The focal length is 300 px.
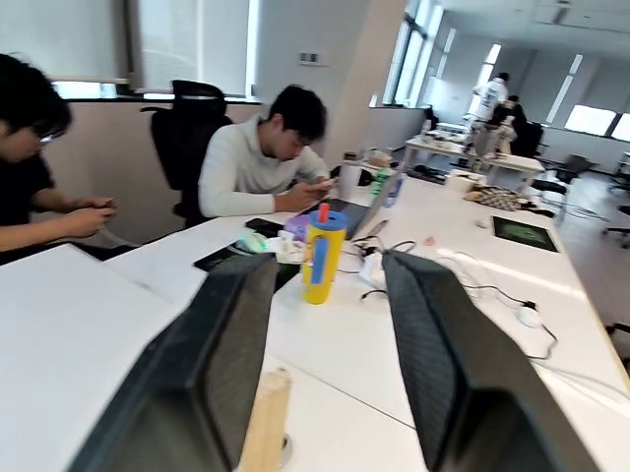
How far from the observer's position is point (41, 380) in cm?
45.3

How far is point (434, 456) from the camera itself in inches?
2.58

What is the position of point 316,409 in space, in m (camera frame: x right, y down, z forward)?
(-0.007, 0.256, 0.478)

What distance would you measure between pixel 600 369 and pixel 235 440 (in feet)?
2.851

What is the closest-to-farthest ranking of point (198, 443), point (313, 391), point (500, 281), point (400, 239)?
1. point (198, 443)
2. point (313, 391)
3. point (500, 281)
4. point (400, 239)

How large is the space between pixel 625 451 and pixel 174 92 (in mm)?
1787

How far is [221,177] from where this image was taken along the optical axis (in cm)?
108.6

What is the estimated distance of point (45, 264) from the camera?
0.696m

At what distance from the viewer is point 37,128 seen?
79.5cm

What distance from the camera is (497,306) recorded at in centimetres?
79.9

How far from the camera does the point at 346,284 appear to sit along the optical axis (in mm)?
799

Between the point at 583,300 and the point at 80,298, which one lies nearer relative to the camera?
the point at 80,298

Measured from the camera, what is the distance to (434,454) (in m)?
0.066

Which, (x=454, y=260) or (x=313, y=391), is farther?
(x=454, y=260)

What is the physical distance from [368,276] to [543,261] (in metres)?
0.743

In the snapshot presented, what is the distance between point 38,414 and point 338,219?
571 millimetres

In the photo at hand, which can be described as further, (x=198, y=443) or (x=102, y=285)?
(x=102, y=285)

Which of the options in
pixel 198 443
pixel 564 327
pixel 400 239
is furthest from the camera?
pixel 400 239

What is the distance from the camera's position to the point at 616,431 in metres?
0.505

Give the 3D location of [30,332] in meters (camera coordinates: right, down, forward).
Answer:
(-0.513, 0.147, 0.523)

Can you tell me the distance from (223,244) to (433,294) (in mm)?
885

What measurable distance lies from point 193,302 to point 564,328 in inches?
37.51

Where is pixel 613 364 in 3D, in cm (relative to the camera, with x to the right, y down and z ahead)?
(65.0, 25.5, 65.4)
